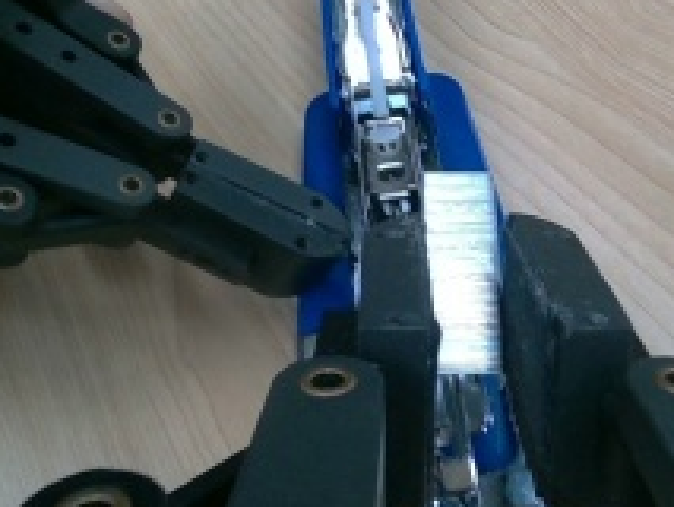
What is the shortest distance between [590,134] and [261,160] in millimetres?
99

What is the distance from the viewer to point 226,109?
0.229 meters

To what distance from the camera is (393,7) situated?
0.191 m

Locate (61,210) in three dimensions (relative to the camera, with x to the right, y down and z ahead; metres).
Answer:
(-0.052, -0.008, 0.139)

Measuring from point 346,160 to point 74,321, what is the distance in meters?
0.086

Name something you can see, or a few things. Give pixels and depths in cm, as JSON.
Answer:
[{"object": "stapler", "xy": [374, 36], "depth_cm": 18.6}]

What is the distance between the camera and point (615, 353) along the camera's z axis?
6.9 cm

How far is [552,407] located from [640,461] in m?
0.012

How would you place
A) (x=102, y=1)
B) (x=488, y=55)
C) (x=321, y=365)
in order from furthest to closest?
1. (x=488, y=55)
2. (x=102, y=1)
3. (x=321, y=365)

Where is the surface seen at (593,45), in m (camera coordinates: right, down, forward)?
(0.084, -0.068, 0.215)

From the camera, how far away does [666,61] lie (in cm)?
20.6

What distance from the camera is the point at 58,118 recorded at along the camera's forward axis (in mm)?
154

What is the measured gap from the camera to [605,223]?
178mm

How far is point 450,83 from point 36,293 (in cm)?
13.3

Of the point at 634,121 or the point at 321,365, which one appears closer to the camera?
the point at 321,365

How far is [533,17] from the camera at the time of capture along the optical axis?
0.747 feet

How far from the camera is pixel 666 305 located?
0.533 ft

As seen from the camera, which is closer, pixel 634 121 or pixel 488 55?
pixel 634 121
